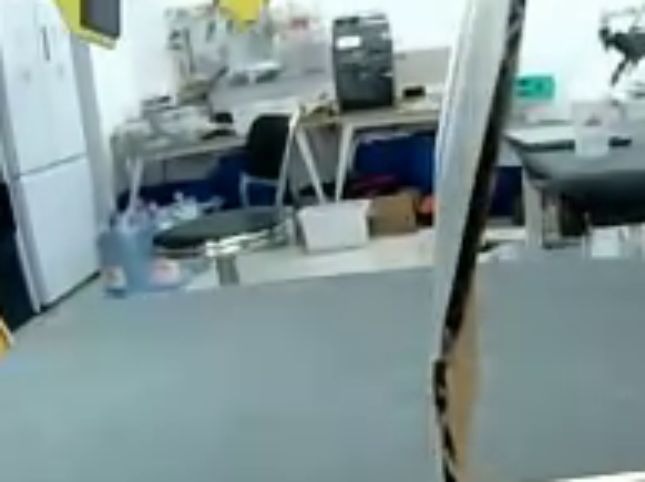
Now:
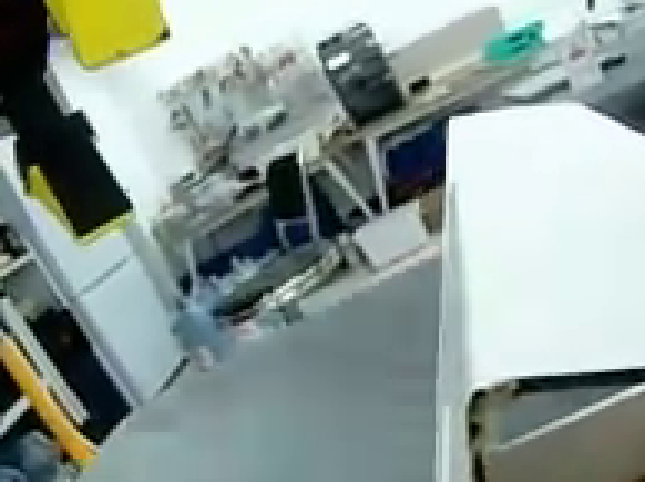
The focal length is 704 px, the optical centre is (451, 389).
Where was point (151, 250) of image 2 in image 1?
[103, 157]
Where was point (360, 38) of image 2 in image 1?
[376, 28]
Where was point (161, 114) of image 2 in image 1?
[161, 29]
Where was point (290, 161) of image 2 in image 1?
[281, 123]
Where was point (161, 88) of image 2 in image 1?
[172, 5]
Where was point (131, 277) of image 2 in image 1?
[75, 175]
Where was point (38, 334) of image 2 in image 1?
out of view
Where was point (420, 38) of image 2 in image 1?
[432, 48]
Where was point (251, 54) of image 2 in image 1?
[269, 4]
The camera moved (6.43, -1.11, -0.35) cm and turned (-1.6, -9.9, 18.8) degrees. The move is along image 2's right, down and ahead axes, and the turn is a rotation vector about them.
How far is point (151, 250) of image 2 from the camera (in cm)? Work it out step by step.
Same point in image 1: (103, 157)
Lens distortion: too large to triangulate
Depth by eye ≈ 451.6 cm
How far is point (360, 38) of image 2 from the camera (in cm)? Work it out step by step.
Same point in image 1: (376, 28)
Lens distortion: too large to triangulate
Depth by eye ≈ 410.2 cm
